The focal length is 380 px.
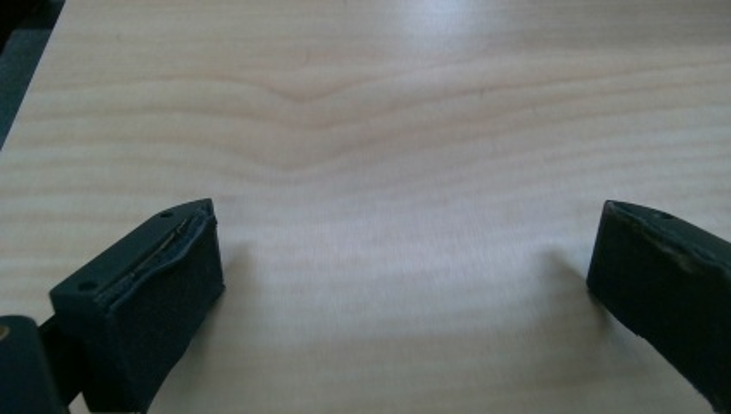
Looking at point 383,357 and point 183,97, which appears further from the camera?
point 183,97

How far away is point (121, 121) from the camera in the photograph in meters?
0.11

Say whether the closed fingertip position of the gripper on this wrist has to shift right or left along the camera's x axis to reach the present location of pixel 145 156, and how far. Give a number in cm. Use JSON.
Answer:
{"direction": "left", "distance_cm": 7.2}

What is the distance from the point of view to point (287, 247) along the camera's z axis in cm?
9.4

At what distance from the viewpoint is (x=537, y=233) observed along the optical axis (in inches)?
3.68

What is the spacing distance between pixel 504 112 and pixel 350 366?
0.265 ft

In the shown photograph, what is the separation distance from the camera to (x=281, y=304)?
0.289 ft

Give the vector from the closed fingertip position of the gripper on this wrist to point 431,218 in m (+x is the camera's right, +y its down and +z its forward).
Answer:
(0.007, -0.005, -0.018)

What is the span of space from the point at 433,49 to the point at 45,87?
12.6cm

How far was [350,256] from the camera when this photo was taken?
9.2 centimetres

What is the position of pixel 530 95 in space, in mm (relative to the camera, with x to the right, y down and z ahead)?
(49, -33, 111)

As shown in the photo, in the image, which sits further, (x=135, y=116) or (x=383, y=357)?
(x=135, y=116)

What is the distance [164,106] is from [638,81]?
0.14 m

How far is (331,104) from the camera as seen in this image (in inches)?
4.40

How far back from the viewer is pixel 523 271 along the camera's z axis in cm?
9.0

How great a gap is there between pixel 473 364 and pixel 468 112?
6.8 cm

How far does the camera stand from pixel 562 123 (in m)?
0.11

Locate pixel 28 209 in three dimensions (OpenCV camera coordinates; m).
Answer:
(-0.092, 0.001, 0.101)

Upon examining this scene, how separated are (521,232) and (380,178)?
39 mm

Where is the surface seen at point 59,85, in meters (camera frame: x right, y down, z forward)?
(-0.099, -0.039, 0.119)

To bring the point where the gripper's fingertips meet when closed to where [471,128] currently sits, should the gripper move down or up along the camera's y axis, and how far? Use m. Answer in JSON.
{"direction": "up", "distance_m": 0.030}

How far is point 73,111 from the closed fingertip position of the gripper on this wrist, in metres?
0.11

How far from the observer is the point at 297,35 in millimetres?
125

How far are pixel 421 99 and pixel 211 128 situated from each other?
0.06 m
